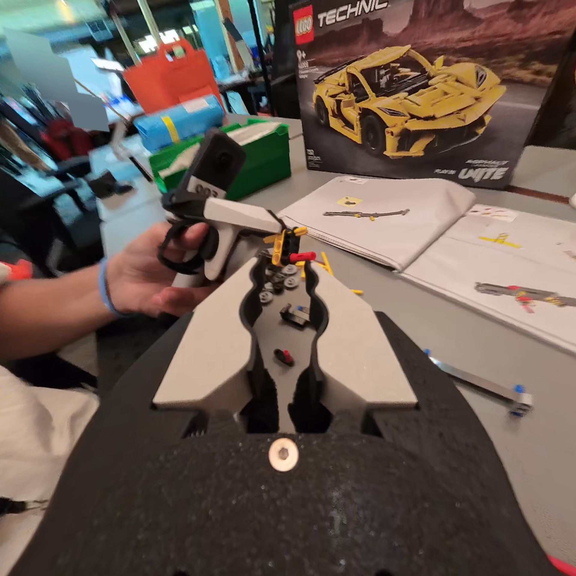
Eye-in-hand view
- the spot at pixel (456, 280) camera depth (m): 0.269
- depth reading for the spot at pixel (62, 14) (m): 4.002
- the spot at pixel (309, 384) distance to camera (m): 0.226
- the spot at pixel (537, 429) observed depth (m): 0.170
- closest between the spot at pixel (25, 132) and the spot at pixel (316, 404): spot at pixel (316, 404)
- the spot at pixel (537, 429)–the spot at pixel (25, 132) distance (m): 3.411
